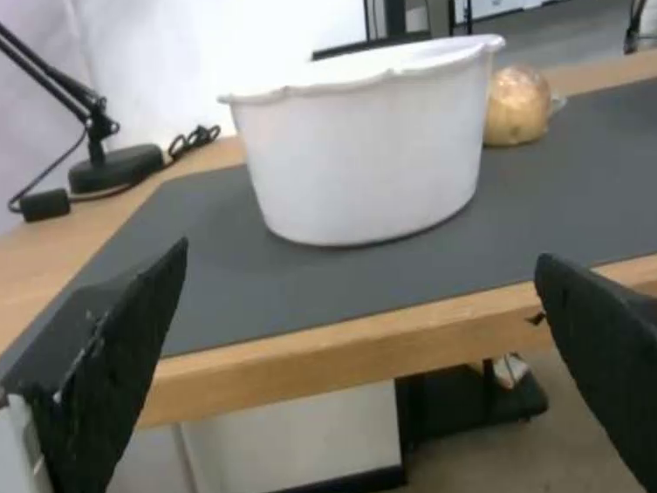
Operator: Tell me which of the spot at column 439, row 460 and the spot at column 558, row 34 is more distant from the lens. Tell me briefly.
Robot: Probably the spot at column 558, row 34.
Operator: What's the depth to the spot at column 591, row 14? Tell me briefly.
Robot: 3032 millimeters or so.
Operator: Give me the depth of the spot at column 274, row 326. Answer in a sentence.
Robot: That's 264 millimeters.
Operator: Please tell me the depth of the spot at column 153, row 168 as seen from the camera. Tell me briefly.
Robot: About 679 millimeters from the camera.
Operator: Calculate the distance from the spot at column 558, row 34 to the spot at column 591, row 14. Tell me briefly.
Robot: Just about 247 millimeters.
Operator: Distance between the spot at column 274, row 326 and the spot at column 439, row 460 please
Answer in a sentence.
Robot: That's roughly 1079 millimeters.
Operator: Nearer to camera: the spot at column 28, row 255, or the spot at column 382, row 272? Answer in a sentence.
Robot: That's the spot at column 382, row 272.
